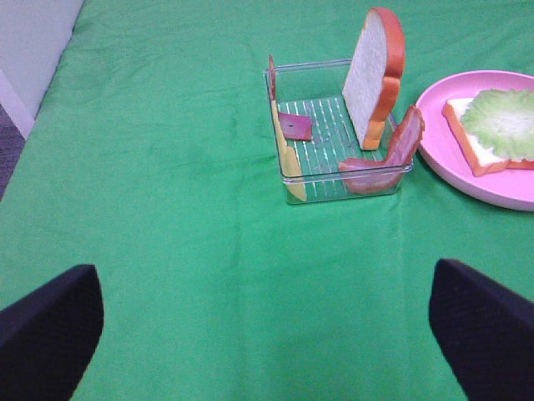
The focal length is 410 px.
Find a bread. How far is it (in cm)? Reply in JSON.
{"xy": [371, 87], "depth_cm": 44.9}
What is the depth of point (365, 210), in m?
0.44
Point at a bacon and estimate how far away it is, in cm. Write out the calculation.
Pixel: (406, 137)
Opposite edges: (349, 188), (423, 128)
Size in the image = √((423 − 349)² + (188 − 128)²) = 95 px
Physical size ≈ 9.4 cm
Depth = focal length × physical size ÷ size in the image = 410 × 9.4 ÷ 95 = 40.6 cm
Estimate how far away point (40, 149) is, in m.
0.52
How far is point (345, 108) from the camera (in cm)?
53.9
